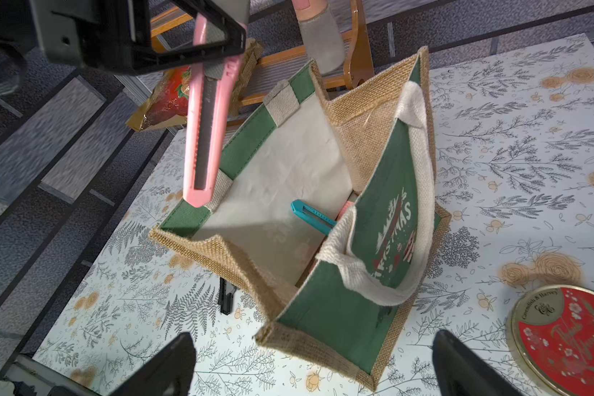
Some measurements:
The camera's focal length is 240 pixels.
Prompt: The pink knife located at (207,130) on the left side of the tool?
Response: Yes.

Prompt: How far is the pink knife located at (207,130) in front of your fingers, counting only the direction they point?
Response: 137 mm.

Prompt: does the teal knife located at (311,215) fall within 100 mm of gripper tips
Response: No.

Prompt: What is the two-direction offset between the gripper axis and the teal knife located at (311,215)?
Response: 2 mm left and 73 mm down.

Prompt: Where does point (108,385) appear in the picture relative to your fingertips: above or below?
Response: Below.

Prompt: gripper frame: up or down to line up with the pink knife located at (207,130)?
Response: Up.

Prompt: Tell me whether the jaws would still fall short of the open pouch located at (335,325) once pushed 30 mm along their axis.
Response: Yes.

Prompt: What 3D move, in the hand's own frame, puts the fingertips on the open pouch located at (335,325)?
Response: 18 mm right, 75 mm down and 69 mm forward.

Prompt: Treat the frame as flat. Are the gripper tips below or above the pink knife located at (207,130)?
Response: Below.

